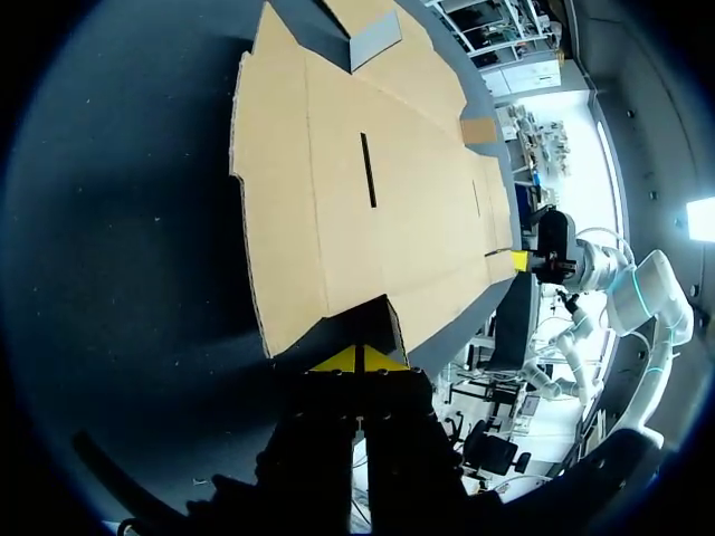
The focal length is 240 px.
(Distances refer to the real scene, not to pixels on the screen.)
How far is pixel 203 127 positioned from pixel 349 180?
2.75 inches

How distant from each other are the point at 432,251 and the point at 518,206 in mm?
4294

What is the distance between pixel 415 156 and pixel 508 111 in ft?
13.855

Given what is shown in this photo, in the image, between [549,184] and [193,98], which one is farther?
[549,184]

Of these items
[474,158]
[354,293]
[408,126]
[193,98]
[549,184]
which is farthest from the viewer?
[549,184]

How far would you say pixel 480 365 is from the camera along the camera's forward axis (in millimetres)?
1197

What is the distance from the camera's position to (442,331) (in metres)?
0.180

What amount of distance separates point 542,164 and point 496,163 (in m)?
4.732

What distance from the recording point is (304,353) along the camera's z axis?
9.1 cm

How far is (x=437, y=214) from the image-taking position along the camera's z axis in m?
0.172

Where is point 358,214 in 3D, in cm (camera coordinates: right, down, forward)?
(-0.1, -2.3, 11.1)

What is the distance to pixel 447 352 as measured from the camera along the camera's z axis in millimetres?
188

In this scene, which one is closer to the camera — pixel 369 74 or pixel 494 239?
pixel 369 74

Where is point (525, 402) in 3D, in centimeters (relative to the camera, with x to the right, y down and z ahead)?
(401.2, 340.4, 388.0)

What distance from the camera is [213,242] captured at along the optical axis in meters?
0.068

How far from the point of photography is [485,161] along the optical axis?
27.9 cm

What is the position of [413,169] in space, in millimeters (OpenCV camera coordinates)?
(38, -64, 152)

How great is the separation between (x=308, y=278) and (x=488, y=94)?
2.742ft

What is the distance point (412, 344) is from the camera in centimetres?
13.9

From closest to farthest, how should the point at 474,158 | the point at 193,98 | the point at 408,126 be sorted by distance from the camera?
the point at 193,98, the point at 408,126, the point at 474,158

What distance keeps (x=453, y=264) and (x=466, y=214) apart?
0.214 ft

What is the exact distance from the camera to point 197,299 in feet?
0.207

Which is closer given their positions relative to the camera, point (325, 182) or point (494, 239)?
point (325, 182)
